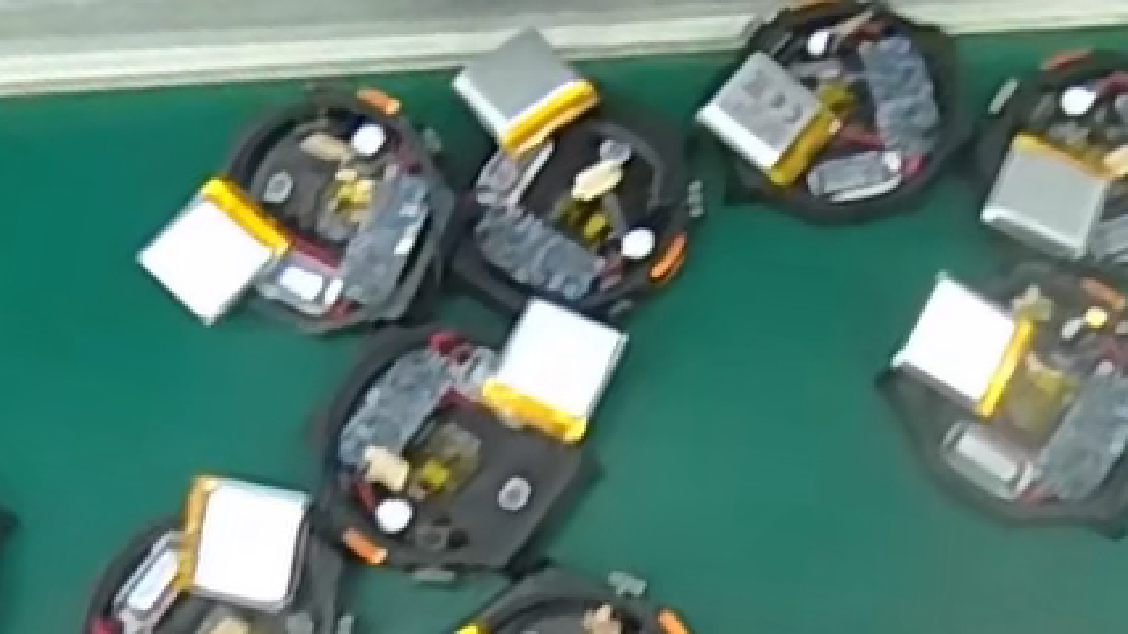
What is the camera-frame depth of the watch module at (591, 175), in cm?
30.6
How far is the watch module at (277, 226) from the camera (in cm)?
30.5
